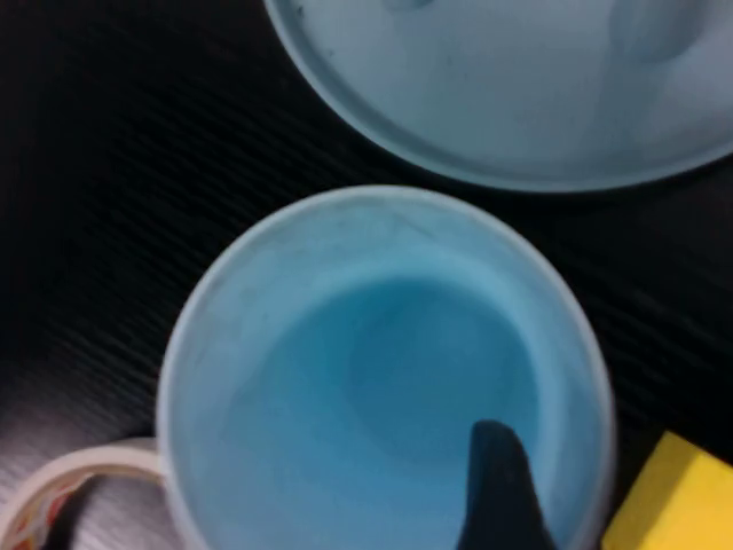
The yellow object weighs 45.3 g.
**Question:** how about the yellow block at (671, 500), is it farther than 7 cm from the camera
**Answer:** Yep

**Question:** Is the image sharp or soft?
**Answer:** The image is rather soft and slightly blurry.

**Question:** I'd like the distance from the camera to point (132, 350). Report lengths in cm. Digits only.
**Answer:** 22.4

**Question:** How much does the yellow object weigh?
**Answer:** 45.3 g

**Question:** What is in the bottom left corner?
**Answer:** It looks like a roll of tape, partly cut off by the frame.

**Question:** Identify whichever of point (731, 84) and point (121, 140) lies farther from the camera.
**Answer:** point (121, 140)

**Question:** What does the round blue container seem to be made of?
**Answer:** Probably plastic

